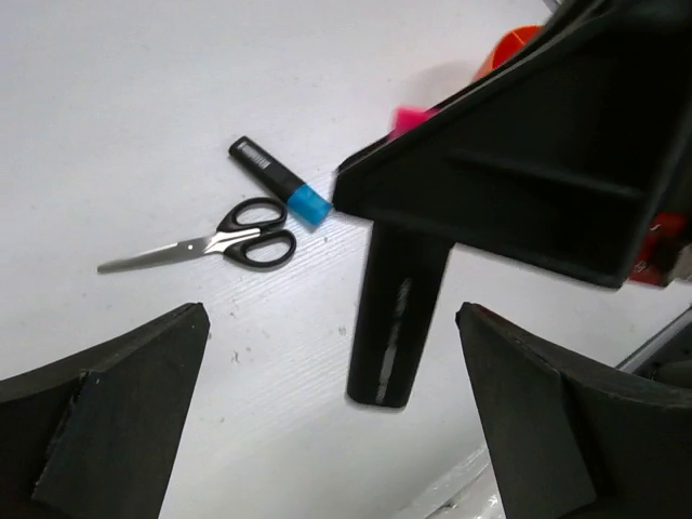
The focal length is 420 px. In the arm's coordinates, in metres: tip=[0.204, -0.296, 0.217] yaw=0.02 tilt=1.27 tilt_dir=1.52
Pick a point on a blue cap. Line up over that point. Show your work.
Blue cap: at (304, 202)
Where the gripper would land: (282, 377)
Error right in the image ~ 0.009 m
Error up in the image ~ 0.147 m
Image right, in the arm's axes = (cos(yaw), sin(yaw)) = (cos(0.02), sin(0.02)) = (1.000, 0.020)
Image up, in the arm's axes = (-sin(yaw), cos(yaw)) = (-0.020, 1.000)
Move = error right * image right + error up * image up = 0.009 * (1.000, 0.020) + 0.147 * (-0.020, 1.000) = (0.006, 0.147) m
Target = tip + move = (0.204, -0.296) + (0.006, 0.147) = (0.210, -0.149) m
Distance to move = sqrt(0.006**2 + 0.147**2) = 0.147 m
Lined up to begin with (within 0.02 m)? 0.147 >= 0.02, so no
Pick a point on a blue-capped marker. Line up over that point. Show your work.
Blue-capped marker: at (261, 164)
Where the gripper would land: (282, 377)
Error right in the image ~ -0.031 m
Error up in the image ~ 0.181 m
Image right, in the arm's axes = (cos(yaw), sin(yaw)) = (cos(0.02), sin(0.02)) = (1.000, 0.020)
Image up, in the arm's axes = (-sin(yaw), cos(yaw)) = (-0.020, 1.000)
Move = error right * image right + error up * image up = -0.031 * (1.000, 0.020) + 0.181 * (-0.020, 1.000) = (-0.035, 0.180) m
Target = tip + move = (0.204, -0.296) + (-0.035, 0.180) = (0.169, -0.116) m
Distance to move = sqrt((-0.035)**2 + 0.180**2) = 0.183 m
Lined up to begin with (within 0.02 m)? 0.183 >= 0.02, so no
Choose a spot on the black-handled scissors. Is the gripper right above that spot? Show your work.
Black-handled scissors: at (236, 238)
Where the gripper would land: (282, 377)
Error right in the image ~ -0.047 m
Error up in the image ~ 0.112 m
Image right, in the arm's axes = (cos(yaw), sin(yaw)) = (cos(0.02), sin(0.02)) = (1.000, 0.020)
Image up, in the arm's axes = (-sin(yaw), cos(yaw)) = (-0.020, 1.000)
Move = error right * image right + error up * image up = -0.047 * (1.000, 0.020) + 0.112 * (-0.020, 1.000) = (-0.049, 0.111) m
Target = tip + move = (0.204, -0.296) + (-0.049, 0.111) = (0.155, -0.185) m
Distance to move = sqrt((-0.049)**2 + 0.111**2) = 0.121 m
Lined up (within 0.02 m)? 0.121 >= 0.02, so no
